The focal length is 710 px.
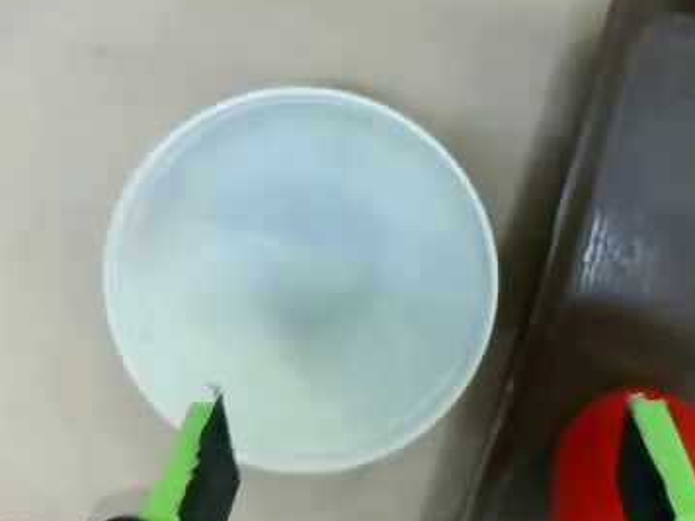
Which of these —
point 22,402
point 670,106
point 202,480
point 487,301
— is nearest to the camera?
point 202,480

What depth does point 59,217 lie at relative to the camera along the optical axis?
0.802ft

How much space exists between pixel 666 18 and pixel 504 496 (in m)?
0.19

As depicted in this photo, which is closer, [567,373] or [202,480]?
[202,480]

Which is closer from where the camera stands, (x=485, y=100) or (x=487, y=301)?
(x=487, y=301)

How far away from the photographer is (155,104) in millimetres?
235

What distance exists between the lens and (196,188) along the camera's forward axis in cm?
22.3

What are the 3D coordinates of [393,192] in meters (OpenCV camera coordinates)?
(0.015, -0.022, 0.228)

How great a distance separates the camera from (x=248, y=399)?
234 millimetres

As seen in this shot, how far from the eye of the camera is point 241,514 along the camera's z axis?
26.8 cm

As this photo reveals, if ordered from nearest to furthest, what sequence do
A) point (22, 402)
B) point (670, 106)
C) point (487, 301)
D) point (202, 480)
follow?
point (202, 480), point (487, 301), point (670, 106), point (22, 402)

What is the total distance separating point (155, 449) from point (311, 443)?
0.08 m

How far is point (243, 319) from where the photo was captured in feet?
0.80

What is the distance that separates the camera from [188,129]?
7.49 inches

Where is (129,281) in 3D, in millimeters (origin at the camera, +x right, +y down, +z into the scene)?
(-66, 7, 207)

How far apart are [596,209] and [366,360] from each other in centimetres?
9.6

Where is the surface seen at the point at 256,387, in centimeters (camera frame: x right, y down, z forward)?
(-3.1, 4.4, 24.0)

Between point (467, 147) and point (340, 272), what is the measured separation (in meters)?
0.06

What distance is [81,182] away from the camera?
0.24 m

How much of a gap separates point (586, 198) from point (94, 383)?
193 mm

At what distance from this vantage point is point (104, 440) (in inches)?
10.32

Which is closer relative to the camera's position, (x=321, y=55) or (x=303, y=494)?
(x=321, y=55)

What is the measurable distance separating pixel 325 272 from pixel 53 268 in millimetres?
101
